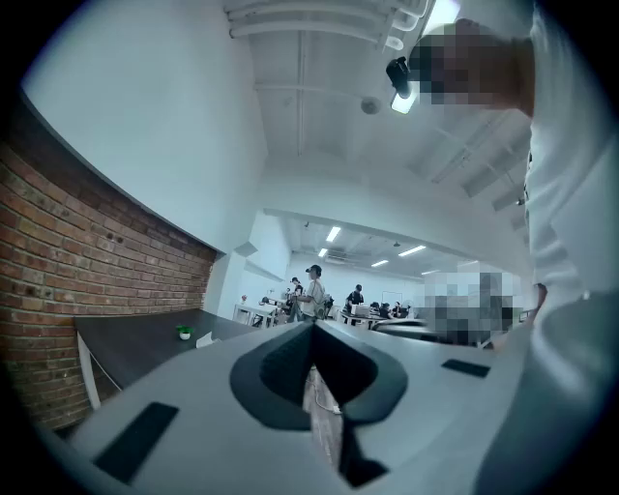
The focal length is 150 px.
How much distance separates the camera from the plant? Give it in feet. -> about 2.0 feet
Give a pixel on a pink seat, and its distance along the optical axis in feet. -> I don't see the pink seat anywhere in the frame.
